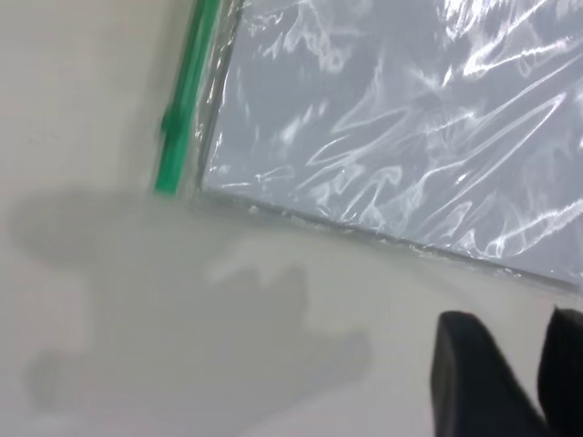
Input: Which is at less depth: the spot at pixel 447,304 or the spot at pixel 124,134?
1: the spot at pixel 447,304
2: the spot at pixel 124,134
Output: 2
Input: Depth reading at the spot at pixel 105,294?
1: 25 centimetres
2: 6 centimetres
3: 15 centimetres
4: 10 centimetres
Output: 1
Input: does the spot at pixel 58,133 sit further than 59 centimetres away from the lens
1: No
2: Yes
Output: 1
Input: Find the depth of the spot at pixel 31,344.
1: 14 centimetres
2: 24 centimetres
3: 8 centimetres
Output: 2
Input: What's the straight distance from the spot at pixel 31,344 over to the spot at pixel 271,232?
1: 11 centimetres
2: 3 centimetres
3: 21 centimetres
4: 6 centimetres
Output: 1
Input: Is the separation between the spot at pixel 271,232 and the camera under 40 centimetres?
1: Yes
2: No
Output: 1
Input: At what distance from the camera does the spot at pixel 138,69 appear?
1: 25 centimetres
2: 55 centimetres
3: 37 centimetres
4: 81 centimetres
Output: 1
